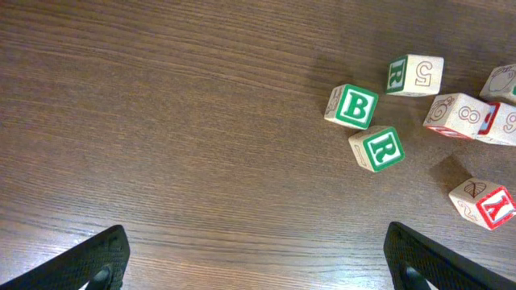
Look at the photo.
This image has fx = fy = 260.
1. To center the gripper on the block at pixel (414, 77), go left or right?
Pretty sure it's right.
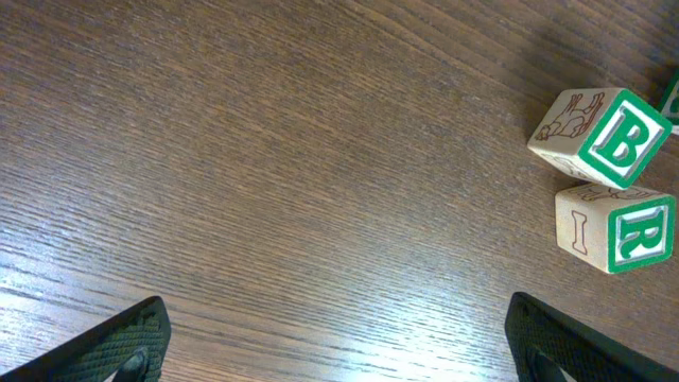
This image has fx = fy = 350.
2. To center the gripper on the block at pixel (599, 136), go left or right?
Pretty sure it's right.
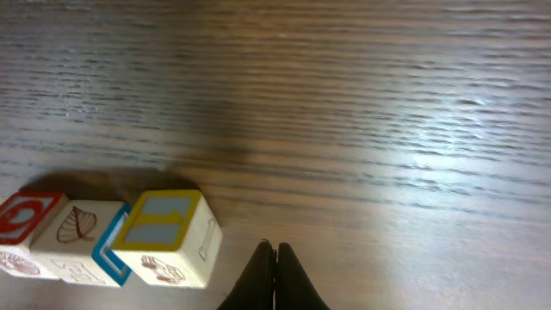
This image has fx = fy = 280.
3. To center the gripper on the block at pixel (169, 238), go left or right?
Pretty sure it's left.
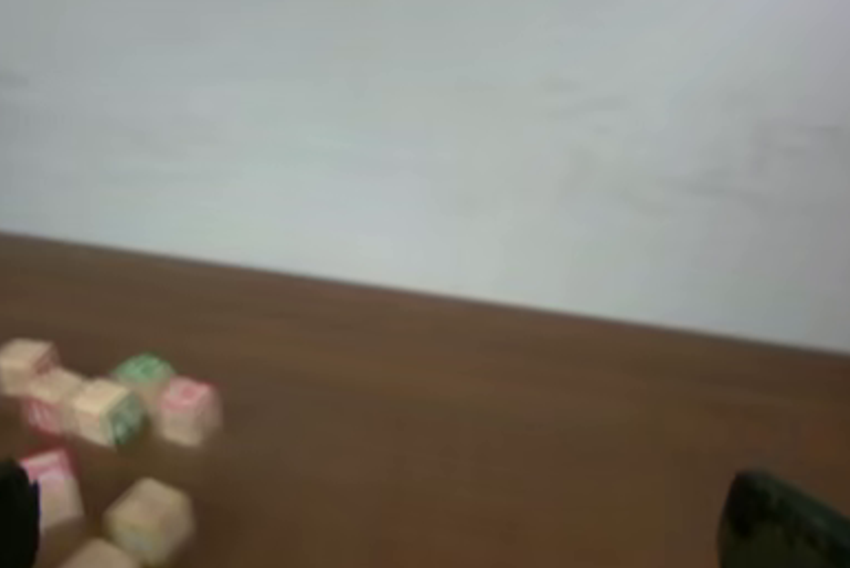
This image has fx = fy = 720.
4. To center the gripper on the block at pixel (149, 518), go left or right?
Pretty sure it's left.
